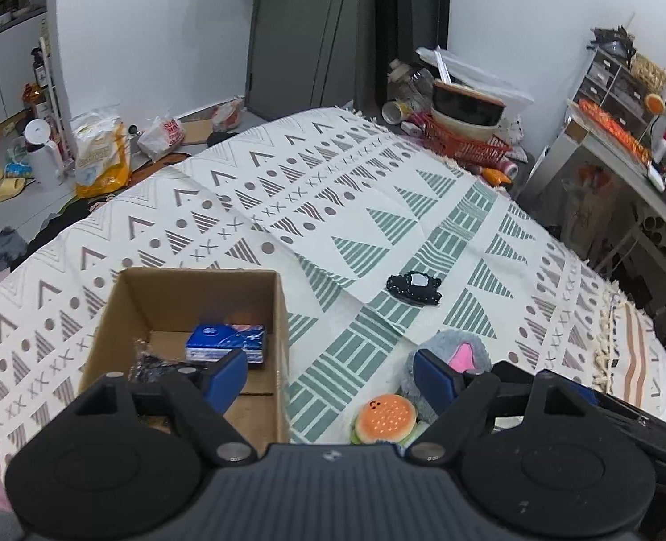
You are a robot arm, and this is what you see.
Locate a burger toy with one point.
(383, 419)

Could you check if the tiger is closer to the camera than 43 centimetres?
not found

Locate a grey plush paw with one point.
(457, 350)

How far from the surface at (238, 15) is the surface at (448, 42), in cm? No need to be exact. Don't use digits.
ninety-nine centimetres

The patterned blanket near (316, 192) farther than the surface at (316, 294) by, in cm? No need to be exact. Don't use digits.
thirteen centimetres

Q: distance between the surface at (615, 247) and the surface at (564, 262), in cm? No need to be exact. Don't use digits.
forty-five centimetres

Locate an orange basket with one point.
(463, 142)

